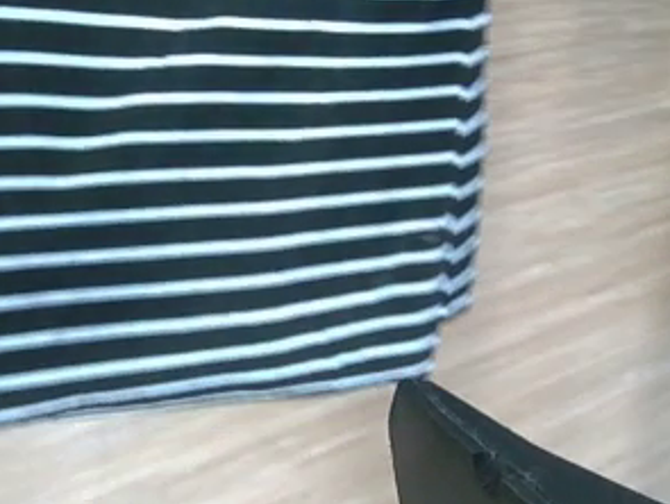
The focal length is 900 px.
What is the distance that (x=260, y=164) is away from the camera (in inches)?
9.27

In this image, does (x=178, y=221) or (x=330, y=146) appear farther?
(x=330, y=146)

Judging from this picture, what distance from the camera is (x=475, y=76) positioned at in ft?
0.922

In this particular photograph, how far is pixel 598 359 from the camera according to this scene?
16.22 inches

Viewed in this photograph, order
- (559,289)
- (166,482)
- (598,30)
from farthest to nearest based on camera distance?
(559,289) → (598,30) → (166,482)

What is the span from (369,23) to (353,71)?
0.045 ft

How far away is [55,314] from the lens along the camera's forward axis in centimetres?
20.8

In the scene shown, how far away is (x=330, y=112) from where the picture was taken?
0.246m

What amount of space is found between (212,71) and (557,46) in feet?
0.536

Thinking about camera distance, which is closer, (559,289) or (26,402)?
(26,402)

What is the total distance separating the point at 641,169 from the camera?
0.394 m

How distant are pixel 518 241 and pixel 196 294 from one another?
16.3 cm

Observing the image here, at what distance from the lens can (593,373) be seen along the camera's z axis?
1.354 feet

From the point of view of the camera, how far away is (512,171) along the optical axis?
0.341 metres

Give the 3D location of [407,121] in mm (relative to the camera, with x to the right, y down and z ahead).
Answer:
(20, -37, 264)

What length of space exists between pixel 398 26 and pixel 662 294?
23.4cm

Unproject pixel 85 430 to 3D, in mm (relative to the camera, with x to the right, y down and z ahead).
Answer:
(-72, 51, 248)

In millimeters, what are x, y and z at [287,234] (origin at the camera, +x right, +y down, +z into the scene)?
(-13, -5, 244)

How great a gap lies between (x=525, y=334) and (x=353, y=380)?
4.88 inches

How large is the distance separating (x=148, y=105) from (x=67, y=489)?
0.377ft

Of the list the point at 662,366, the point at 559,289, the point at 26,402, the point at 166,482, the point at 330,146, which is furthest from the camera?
the point at 662,366

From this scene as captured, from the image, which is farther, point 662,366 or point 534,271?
point 662,366

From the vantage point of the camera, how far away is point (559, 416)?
1.327 feet
